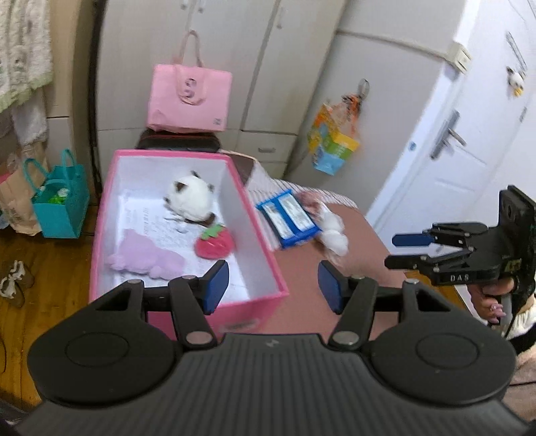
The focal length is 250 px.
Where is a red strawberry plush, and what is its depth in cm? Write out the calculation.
Position in the image: (214, 243)
Edge pixels: (199, 257), (230, 232)
Size in the image = sqrt((230 - 199)^2 + (257 - 232)^2) = 40 px
Actual size: about 6.4 cm
Depth = focal length * actual size / size in the image = 250 * 6.4 / 40 = 40.0 cm
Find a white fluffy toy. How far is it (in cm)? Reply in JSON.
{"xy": [332, 231], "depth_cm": 47.1}
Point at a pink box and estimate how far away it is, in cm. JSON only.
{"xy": [265, 255], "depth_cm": 30.6}
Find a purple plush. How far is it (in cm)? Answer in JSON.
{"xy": [144, 253], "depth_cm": 32.1}
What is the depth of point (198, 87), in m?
0.88
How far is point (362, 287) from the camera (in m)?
0.09
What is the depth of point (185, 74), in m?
0.84
